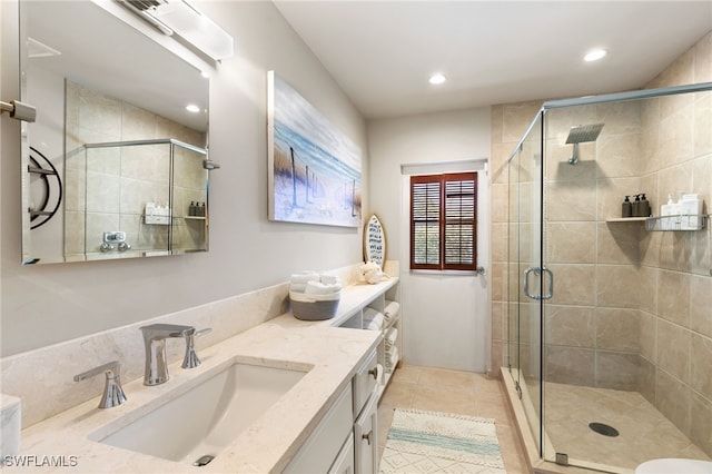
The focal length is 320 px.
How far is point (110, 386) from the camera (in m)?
0.750
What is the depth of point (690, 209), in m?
1.914
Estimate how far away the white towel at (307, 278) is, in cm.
159.4
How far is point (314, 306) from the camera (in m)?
1.504
